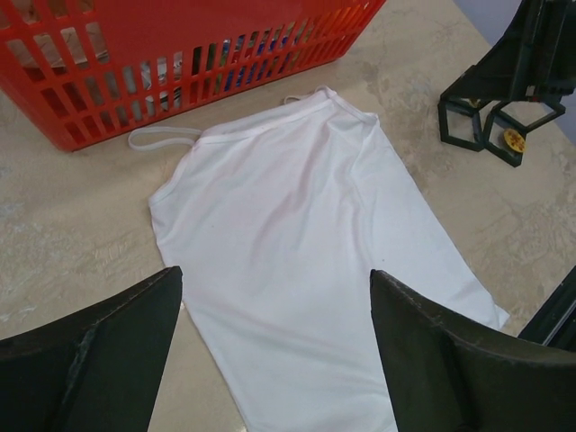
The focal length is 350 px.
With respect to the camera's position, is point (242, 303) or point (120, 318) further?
point (242, 303)

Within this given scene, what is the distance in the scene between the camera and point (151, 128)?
37.5cm

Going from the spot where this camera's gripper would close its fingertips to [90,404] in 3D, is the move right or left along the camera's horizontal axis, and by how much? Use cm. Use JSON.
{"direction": "left", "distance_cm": 3.9}

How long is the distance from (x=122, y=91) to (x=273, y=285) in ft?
0.74

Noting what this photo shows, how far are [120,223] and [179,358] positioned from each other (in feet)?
0.46

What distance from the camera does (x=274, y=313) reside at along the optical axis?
0.35 metres

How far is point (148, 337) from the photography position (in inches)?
4.44

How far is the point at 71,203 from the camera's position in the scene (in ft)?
1.08

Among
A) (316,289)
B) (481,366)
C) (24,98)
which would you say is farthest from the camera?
(316,289)

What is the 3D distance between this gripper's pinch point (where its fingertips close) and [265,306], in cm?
21.3

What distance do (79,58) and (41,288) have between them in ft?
0.64

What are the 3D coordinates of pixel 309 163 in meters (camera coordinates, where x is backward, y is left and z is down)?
(-0.419, -0.018, -0.066)

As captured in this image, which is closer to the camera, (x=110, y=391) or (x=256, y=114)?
(x=110, y=391)

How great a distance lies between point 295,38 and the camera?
1.259 feet

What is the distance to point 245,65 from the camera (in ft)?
1.22

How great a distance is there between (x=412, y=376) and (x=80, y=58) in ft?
0.93

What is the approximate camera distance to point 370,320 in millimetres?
378

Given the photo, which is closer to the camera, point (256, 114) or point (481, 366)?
point (481, 366)

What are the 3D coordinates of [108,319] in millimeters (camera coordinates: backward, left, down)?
(-89, 48, 26)

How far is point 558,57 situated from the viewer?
0.32 metres

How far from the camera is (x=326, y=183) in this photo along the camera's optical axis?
0.41 meters

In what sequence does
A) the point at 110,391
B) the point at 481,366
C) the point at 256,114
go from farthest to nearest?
the point at 256,114
the point at 110,391
the point at 481,366

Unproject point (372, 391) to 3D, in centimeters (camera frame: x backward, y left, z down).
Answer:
(-35.3, -7.9, 17.5)

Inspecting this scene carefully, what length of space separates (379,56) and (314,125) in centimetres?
19.1

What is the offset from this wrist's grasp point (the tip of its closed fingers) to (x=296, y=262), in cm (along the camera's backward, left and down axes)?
(-22.8, -1.1, 2.2)

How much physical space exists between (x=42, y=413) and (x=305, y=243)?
0.33 meters

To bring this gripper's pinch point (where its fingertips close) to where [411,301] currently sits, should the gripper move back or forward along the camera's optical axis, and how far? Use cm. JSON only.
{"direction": "back", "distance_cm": 4.5}
